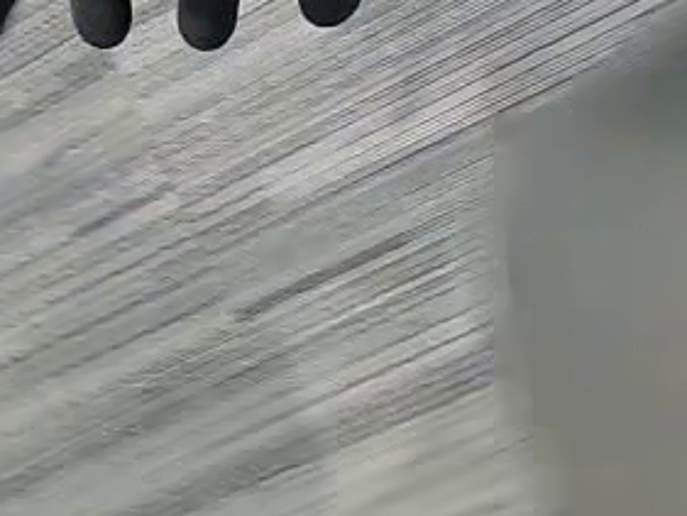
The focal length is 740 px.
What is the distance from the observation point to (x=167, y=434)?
55.7cm

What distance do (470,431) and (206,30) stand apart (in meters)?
0.42

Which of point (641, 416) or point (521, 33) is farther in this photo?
point (521, 33)

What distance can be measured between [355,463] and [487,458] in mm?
86

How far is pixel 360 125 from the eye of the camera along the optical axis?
583 millimetres

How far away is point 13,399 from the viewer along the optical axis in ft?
1.88

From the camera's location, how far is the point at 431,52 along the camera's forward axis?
0.59 meters

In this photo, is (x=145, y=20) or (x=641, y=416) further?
(x=145, y=20)

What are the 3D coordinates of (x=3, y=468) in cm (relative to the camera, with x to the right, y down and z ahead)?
(-27.3, 17.4, 56.5)

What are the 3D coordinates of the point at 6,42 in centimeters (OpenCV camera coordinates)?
(-30.7, -20.0, 62.5)

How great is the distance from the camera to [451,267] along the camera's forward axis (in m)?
0.56

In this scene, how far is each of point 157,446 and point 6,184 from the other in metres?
0.26

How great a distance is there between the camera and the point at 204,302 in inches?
22.49

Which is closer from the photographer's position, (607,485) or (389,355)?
(607,485)

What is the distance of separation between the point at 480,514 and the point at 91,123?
419 millimetres

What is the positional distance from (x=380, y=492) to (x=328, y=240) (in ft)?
0.59

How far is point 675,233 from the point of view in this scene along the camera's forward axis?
0.14 m

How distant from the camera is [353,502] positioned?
1.762 ft

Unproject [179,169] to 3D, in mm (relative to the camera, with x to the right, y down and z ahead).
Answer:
(-133, -72, 592)

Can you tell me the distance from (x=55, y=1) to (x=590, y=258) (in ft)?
2.01

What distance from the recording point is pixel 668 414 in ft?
0.47
